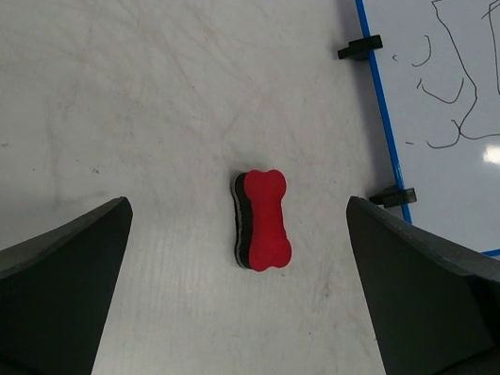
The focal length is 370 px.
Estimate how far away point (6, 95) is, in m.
0.207
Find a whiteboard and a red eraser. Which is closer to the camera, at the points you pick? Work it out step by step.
Whiteboard: pixel (454, 9), depth ≈ 34.9 cm
Red eraser: pixel (263, 247), depth ≈ 26.3 cm
Compare the depths: 26.3 < 34.9
Answer: red eraser
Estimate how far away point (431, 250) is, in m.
0.091
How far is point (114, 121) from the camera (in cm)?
23.7
